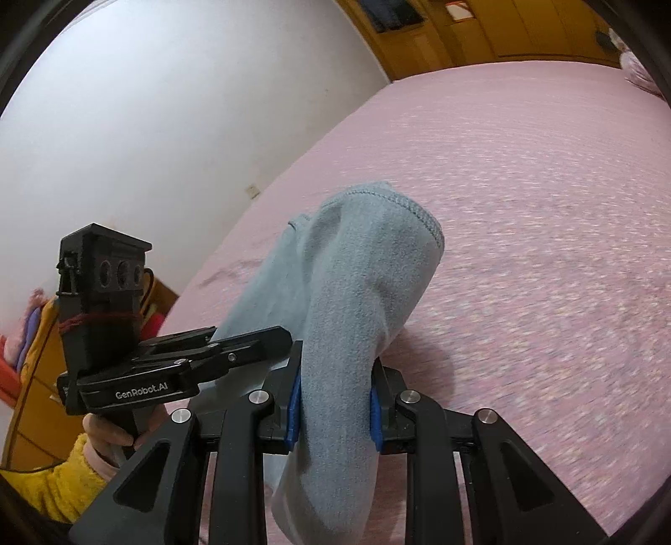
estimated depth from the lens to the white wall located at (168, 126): 1063mm
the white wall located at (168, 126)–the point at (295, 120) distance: 949mm
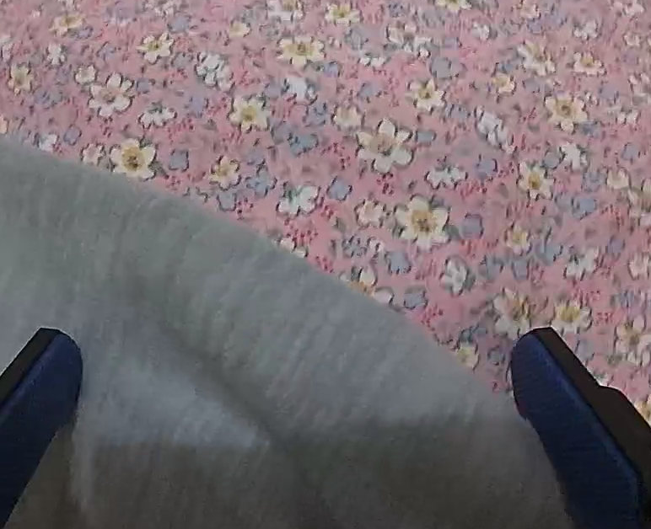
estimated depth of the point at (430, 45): 138mm
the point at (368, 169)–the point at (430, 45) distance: 46mm
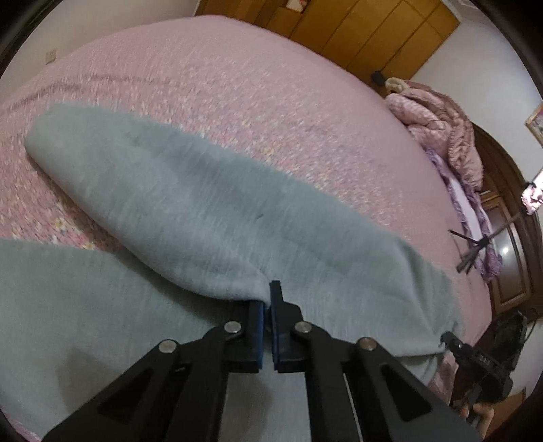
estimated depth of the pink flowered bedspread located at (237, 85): 239mm
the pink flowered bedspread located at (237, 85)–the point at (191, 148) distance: 169mm
